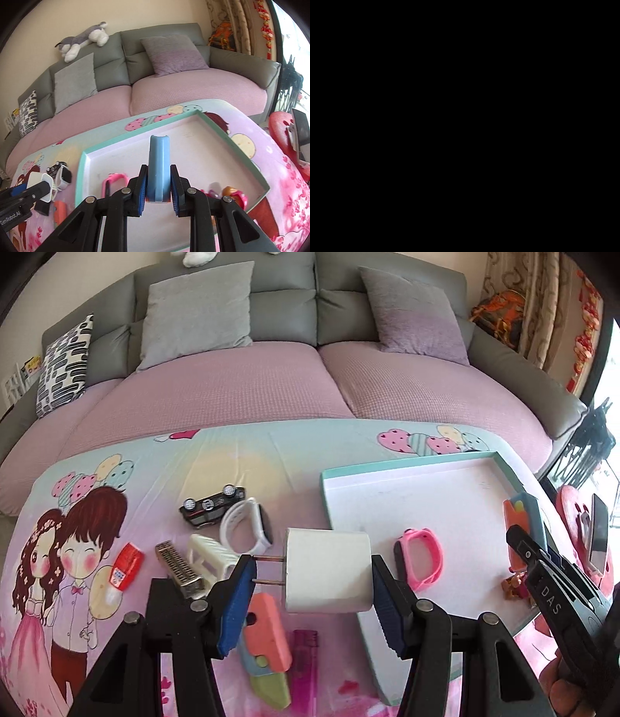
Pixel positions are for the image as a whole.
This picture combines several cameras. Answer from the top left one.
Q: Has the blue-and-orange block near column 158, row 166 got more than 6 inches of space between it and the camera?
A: No
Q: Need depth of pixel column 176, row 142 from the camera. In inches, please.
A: 9.7 inches
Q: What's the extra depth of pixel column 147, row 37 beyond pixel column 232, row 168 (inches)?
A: 20.2 inches
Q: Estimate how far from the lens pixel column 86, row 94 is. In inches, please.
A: 27.0 inches
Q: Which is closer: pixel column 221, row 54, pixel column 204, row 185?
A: Pixel column 204, row 185
